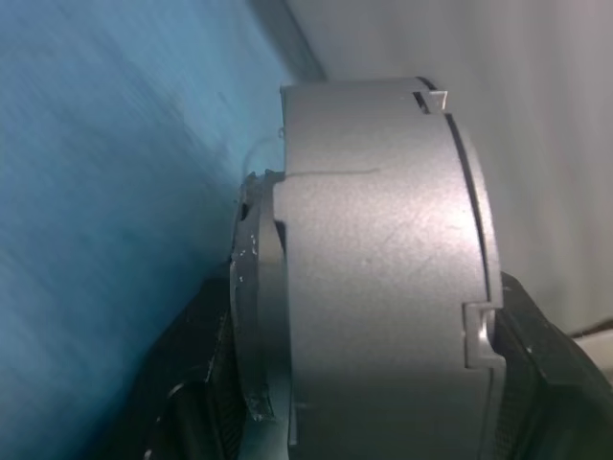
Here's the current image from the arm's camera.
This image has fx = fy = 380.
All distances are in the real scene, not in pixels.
**How much distance lies between the spot at (116, 311) and the spot at (229, 425), point to point? Tell me briefly.**
~3.1 cm

**The spot at (116, 311) — depth? Answer in a sentence.**
The spot at (116, 311) sits about 7.3 cm away.

**Distance between the spot at (446, 234) and the spot at (258, 341) please
Tell me briefly.**
Close to 3.7 cm.

